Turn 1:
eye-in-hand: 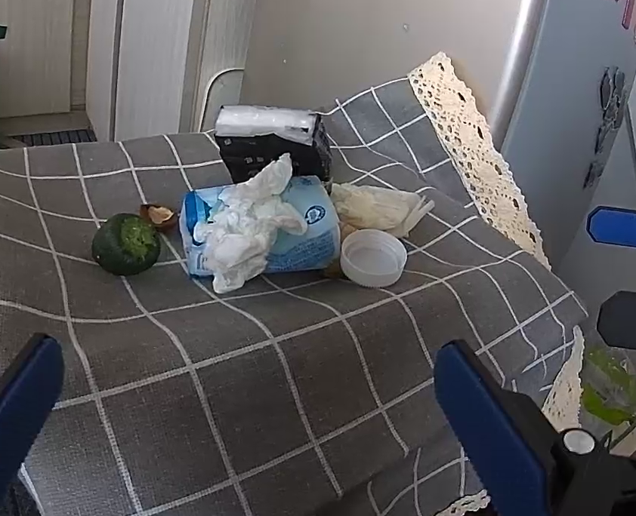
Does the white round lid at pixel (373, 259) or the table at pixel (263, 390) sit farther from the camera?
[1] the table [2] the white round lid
[2] the white round lid
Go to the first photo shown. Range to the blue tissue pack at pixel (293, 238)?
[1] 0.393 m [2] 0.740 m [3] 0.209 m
[3] 0.209 m
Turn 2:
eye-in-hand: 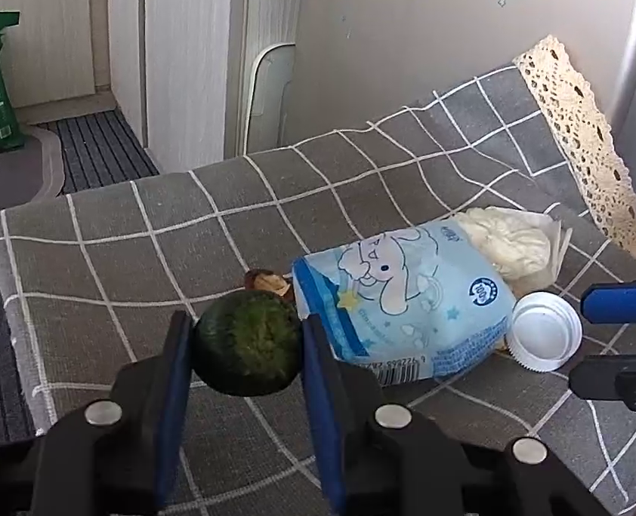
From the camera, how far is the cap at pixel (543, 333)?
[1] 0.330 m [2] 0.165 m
[2] 0.165 m
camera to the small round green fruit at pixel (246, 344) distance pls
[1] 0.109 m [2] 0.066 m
[1] 0.109 m
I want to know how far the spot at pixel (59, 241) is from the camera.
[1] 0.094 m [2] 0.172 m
[2] 0.172 m
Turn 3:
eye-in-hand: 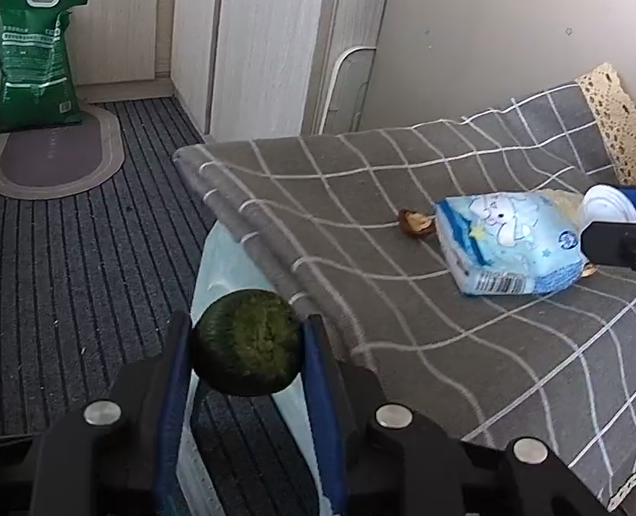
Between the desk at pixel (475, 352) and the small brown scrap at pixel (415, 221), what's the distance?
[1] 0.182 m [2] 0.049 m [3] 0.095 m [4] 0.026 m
[3] 0.095 m
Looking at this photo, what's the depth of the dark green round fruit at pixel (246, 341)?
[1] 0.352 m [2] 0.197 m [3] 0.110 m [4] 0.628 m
[3] 0.110 m
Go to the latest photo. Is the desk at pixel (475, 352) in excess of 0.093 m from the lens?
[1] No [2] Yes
[2] Yes
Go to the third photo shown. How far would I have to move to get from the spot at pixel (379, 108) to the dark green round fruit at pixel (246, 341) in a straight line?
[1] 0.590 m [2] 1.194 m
[1] 0.590 m
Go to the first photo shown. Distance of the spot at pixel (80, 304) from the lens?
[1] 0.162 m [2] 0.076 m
[1] 0.162 m
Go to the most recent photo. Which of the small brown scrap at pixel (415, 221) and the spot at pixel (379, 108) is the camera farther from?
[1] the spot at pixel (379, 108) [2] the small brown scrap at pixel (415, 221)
[1] the spot at pixel (379, 108)
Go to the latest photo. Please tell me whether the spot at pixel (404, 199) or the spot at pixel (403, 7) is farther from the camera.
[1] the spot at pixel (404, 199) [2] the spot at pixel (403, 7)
[2] the spot at pixel (403, 7)
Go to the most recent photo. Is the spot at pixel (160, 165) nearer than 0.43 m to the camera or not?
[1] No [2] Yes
[1] No
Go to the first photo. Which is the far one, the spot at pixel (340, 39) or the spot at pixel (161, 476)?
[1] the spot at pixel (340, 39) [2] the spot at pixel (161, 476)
[1] the spot at pixel (340, 39)
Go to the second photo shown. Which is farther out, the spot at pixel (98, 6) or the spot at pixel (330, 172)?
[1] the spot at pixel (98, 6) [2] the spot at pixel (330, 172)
[1] the spot at pixel (98, 6)
